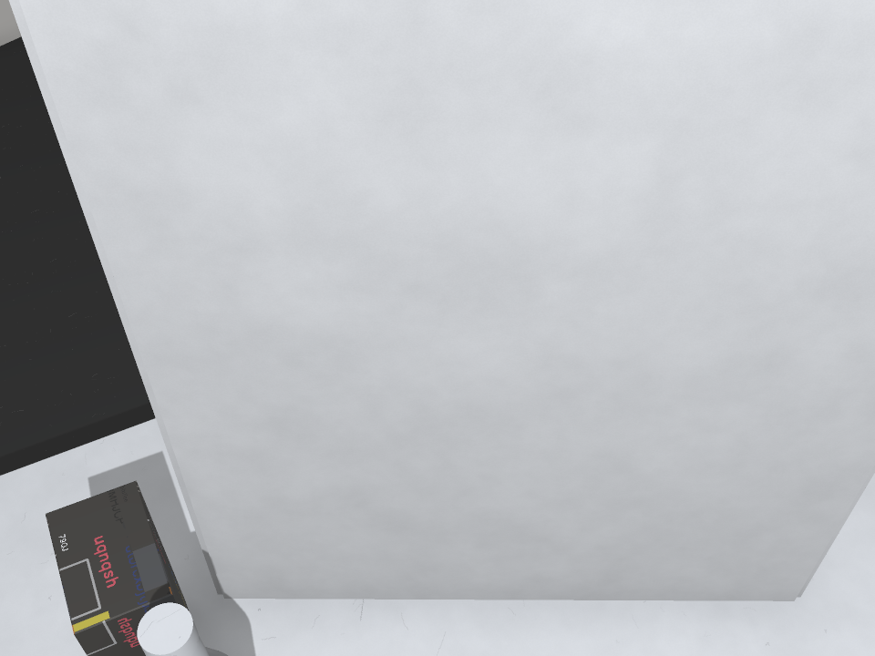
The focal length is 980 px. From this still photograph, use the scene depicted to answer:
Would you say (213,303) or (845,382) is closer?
(213,303)

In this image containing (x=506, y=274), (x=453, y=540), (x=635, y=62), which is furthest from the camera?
(x=453, y=540)

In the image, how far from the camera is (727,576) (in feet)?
2.500

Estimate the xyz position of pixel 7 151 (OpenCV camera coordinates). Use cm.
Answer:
(-100.3, -41.2, 228.2)

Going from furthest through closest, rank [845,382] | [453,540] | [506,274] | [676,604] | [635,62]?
1. [676,604]
2. [453,540]
3. [845,382]
4. [506,274]
5. [635,62]

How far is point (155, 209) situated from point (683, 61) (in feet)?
0.852

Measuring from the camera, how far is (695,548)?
730 millimetres

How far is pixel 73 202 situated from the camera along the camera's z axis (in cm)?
216.1

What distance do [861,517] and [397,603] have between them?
407 millimetres

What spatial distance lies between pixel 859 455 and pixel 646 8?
372 millimetres

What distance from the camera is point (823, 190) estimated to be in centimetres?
47.4

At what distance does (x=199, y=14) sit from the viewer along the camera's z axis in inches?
15.97

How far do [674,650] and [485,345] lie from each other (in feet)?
1.161

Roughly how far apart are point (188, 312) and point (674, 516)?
0.373 meters

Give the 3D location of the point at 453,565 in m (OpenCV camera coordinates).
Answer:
(0.012, 0.182, 0.751)

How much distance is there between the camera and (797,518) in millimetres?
699

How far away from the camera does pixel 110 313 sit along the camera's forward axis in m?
1.937

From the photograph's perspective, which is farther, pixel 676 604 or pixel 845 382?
pixel 676 604

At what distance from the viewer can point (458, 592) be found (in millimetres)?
784

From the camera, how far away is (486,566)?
0.752 metres

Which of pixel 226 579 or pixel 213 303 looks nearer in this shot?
pixel 213 303

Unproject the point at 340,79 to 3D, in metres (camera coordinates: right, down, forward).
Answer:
(-0.043, -0.109, 0.429)

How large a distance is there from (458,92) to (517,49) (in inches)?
1.29
